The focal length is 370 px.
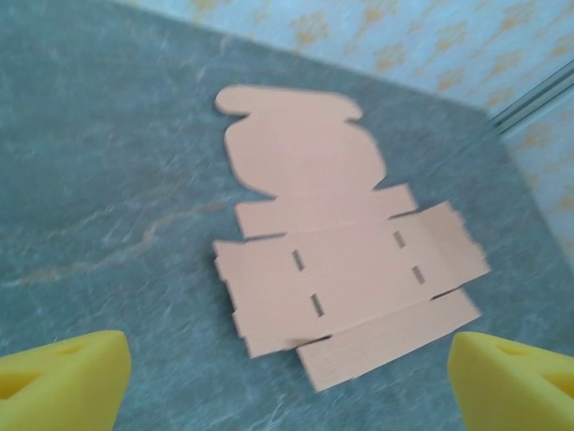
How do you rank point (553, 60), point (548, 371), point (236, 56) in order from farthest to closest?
point (553, 60) > point (236, 56) > point (548, 371)

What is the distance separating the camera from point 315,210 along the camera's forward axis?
39.2 cm

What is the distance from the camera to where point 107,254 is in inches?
10.76

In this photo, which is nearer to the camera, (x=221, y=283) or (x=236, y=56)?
(x=221, y=283)

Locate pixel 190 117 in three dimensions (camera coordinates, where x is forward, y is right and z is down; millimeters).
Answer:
(369, -97, -99)

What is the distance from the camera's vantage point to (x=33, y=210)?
26.3 centimetres

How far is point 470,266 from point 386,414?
0.784 ft

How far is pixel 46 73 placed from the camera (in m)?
0.32

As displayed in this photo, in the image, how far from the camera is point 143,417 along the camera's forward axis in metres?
0.24

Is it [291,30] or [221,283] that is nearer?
[221,283]

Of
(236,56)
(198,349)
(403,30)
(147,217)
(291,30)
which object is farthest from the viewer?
(403,30)

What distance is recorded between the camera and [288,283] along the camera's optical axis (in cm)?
33.6

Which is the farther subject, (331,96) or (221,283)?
(331,96)

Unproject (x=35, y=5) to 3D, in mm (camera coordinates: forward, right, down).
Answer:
(344, -240, -200)

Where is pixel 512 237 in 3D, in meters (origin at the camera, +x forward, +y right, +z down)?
(0.558, 0.342, 0.033)

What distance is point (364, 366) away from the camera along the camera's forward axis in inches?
12.69

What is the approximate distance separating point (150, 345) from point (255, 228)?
0.14 metres

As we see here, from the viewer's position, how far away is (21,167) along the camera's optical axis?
0.27m

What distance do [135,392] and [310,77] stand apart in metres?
0.42

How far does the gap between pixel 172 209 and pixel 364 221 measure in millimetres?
214

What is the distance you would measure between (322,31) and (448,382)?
1.473 feet

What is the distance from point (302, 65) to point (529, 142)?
0.51m

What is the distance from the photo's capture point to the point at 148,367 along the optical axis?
25.2 cm
